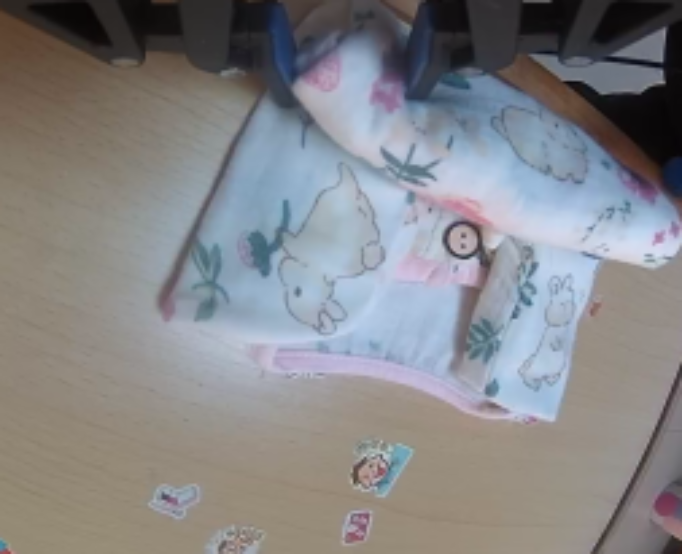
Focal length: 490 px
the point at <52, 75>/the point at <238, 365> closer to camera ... the point at <52, 75>
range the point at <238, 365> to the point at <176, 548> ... 9.9 centimetres
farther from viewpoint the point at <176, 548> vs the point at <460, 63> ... the point at <176, 548>
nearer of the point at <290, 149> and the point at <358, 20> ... the point at <358, 20>
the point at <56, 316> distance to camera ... 15.8 centimetres
